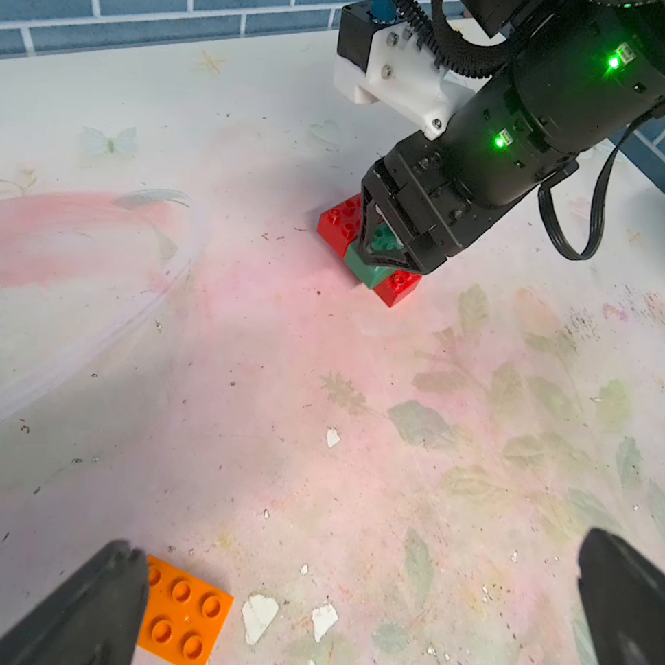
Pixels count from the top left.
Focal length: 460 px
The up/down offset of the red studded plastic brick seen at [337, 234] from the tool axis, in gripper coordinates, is 0.042 meters down.
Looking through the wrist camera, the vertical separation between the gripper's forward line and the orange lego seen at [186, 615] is 0.142 meters down.
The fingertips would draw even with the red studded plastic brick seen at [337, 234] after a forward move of 0.270 meters.
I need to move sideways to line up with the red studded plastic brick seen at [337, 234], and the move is 0.019 meters left.
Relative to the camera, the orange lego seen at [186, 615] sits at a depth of 0.218 meters.
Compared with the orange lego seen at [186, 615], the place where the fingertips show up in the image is higher.
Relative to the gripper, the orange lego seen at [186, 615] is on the left.
